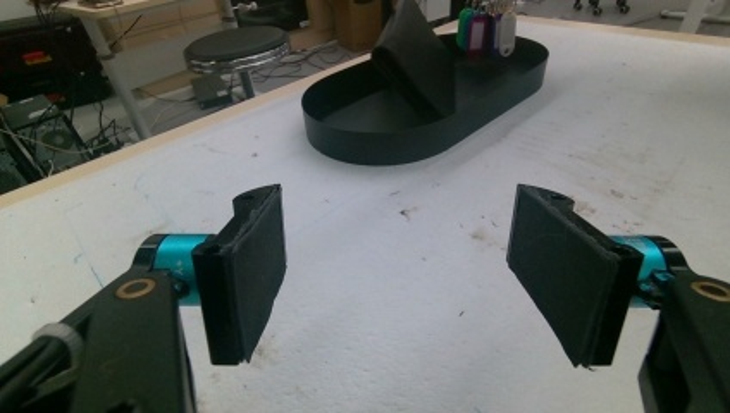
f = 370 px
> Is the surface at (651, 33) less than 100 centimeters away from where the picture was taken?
Yep.
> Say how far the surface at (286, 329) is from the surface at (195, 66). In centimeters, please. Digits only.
106.0
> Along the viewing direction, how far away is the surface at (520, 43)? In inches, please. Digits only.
17.1
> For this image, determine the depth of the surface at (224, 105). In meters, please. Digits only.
2.026
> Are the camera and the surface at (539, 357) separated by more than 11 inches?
Nope.
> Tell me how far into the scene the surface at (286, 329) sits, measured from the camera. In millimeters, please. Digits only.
190
